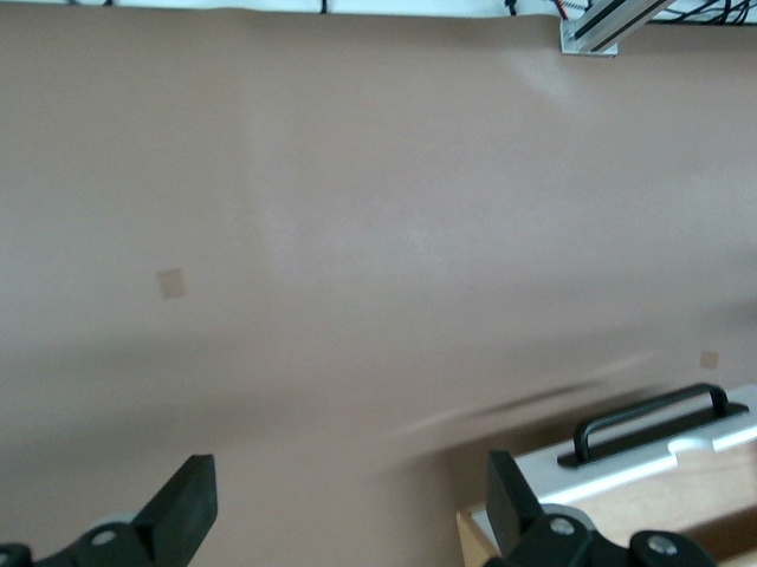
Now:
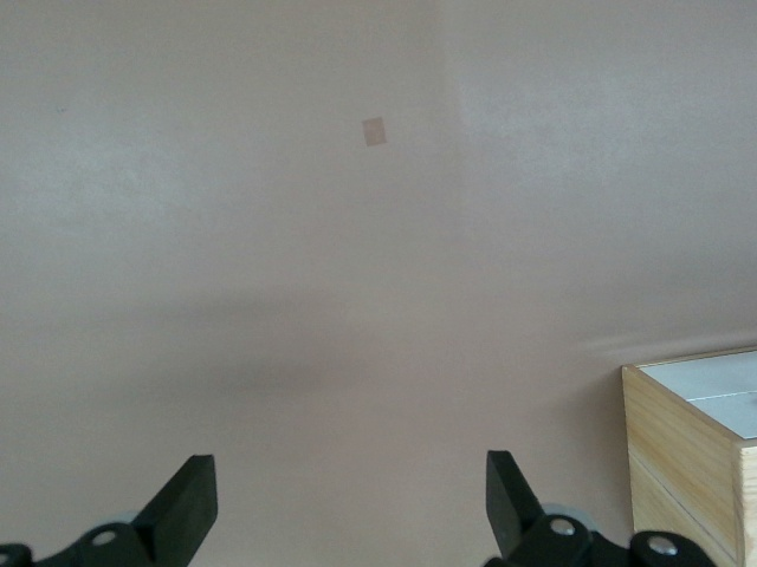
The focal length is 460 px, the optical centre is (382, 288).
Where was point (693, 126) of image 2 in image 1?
[496, 273]
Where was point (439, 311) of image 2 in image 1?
[256, 477]
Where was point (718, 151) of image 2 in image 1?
[519, 295]
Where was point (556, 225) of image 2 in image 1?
[377, 373]
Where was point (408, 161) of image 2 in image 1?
[213, 314]
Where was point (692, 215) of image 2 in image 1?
[504, 355]
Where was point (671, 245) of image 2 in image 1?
[488, 385]
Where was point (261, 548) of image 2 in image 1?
out of view
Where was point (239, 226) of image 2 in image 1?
out of view
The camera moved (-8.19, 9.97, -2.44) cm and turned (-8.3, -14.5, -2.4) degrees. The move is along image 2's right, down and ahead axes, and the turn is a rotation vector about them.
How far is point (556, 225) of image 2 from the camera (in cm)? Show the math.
Match in image 1: (377, 373)
Lens distortion: small
Without the rotation = (377, 373) rotated by (8.3, 14.5, 2.4) degrees = (493, 309)
Shift in y = 309 - 225 = 84 px
Pixels from centre = 309 - 288 = 21 px
Depth = (focal length × move down - pixels from centre × move ahead) / shift = (460 × 9.97 - 21 × (-2.44)) / 84 = (4586.2 - (-51.24)) / 84 = 4637.44 / 84 = 55.2 cm
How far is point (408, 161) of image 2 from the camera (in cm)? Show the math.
Match in image 1: (213, 314)
Lens distortion: small
Without the rotation = (213, 314) rotated by (8.3, 14.5, 2.4) degrees = (337, 243)
Shift in y = 243 - 161 = 82 px
Pixels from centre = 243 - 288 = -45 px
Depth = (focal length × move down - pixels from centre × move ahead) / shift = (460 × 9.97 - (-45) × (-2.44)) / 82 = (4586.2 - 109.8) / 82 = 4476.4 / 82 = 54.6 cm
